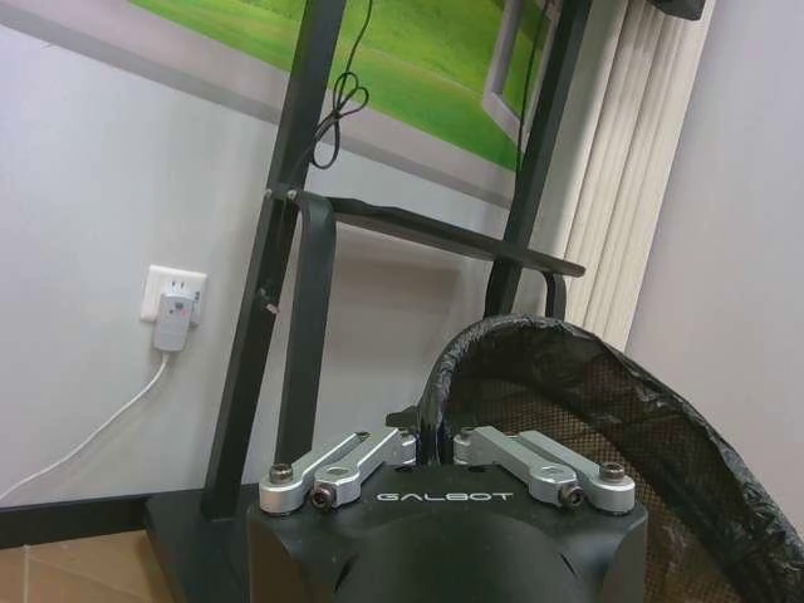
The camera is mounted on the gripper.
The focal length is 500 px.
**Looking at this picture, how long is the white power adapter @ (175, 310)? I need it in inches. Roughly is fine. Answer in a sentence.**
The maximum extent of the white power adapter @ (175, 310) is roughly 3 inches.

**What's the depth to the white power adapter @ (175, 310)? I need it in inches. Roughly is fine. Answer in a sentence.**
The distance from the camera to the white power adapter @ (175, 310) is 29 inches.

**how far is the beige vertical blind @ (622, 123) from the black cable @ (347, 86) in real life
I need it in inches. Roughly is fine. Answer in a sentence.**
Between the black cable @ (347, 86) and the beige vertical blind @ (622, 123), the distance is 24 inches.

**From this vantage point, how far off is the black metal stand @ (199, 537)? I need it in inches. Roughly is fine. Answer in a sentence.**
Seen from the camera, the black metal stand @ (199, 537) lies at a depth of 27 inches.

